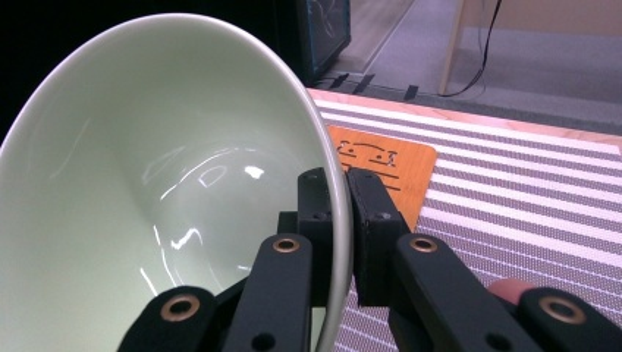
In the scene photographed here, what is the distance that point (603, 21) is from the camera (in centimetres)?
111.1

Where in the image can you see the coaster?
(382, 172)

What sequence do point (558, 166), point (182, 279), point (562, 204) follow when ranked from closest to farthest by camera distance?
point (182, 279), point (562, 204), point (558, 166)

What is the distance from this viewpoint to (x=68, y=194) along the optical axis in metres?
0.144

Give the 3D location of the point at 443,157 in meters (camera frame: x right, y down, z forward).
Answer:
(0.137, -0.019, 0.328)

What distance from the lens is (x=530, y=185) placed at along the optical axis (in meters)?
0.291

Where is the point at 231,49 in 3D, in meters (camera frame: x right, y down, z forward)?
(-0.026, -0.041, 0.104)

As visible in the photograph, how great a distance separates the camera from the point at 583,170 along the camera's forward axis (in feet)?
0.973

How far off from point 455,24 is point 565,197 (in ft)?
4.497

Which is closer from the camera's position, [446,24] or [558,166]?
[558,166]

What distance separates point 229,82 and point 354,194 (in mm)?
75

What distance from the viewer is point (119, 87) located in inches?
5.43

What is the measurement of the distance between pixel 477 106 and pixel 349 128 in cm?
133.9

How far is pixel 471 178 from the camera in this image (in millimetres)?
304

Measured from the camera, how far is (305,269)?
0.207 feet

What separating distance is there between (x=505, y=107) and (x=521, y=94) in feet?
0.481

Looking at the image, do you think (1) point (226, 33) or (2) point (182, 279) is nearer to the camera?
(1) point (226, 33)

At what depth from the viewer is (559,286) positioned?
0.738 ft

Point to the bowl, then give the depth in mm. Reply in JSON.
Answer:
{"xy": [162, 182], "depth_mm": 167}
